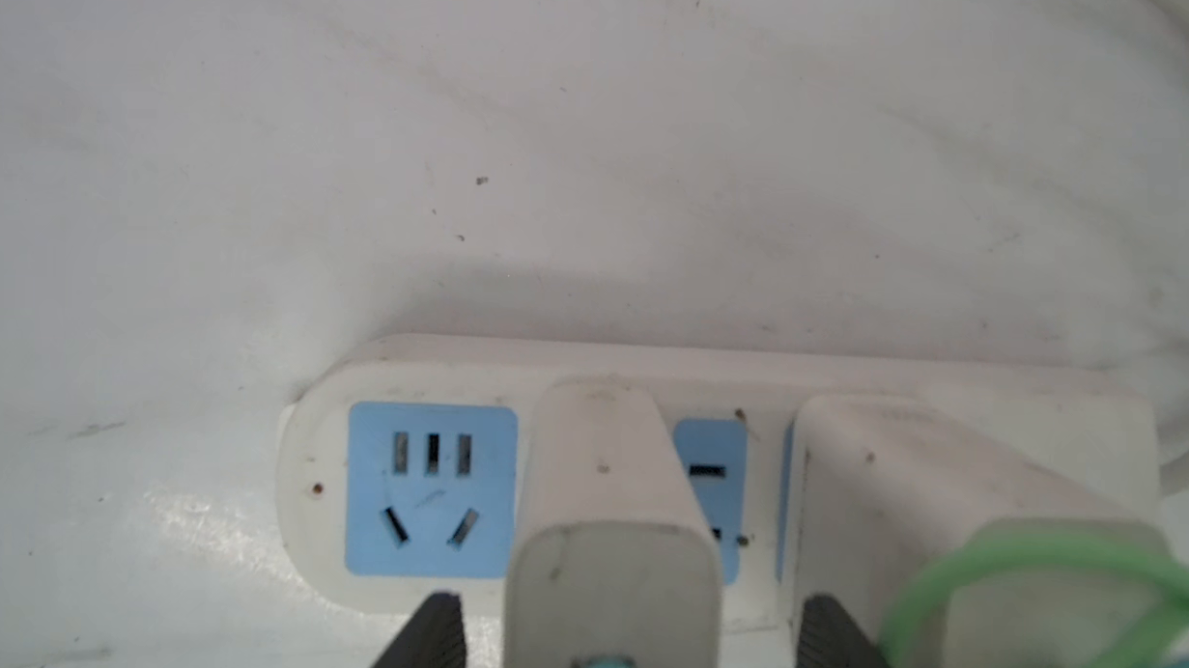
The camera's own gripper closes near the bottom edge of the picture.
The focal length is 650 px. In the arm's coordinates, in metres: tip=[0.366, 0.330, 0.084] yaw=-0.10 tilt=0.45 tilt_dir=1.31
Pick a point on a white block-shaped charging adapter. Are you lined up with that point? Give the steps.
White block-shaped charging adapter: at (617, 575)
Spot straight below the gripper: (635, 645)
Gap right in the picture: about -0.004 m
Gap up in the picture: about 0.019 m
Picture right, in the arm's axes = (cos(yaw), sin(yaw)) = (cos(-0.10), sin(-0.10)) = (0.995, -0.100)
Picture up, in the arm's axes = (-sin(yaw), cos(yaw)) = (0.100, 0.995)
Move = gap right * picture right + gap up * picture up = -0.004 * (0.995, -0.100) + 0.019 * (0.100, 0.995) = (-0.002, 0.019) m
New position = tip + move = (0.366, 0.330) + (-0.002, 0.019) = (0.364, 0.349) m
Length of the move = sqrt((-0.002)^2 + 0.019^2) = 0.019 m
Lined up (within 0.02 m)? 0.019 < 0.02, so yes
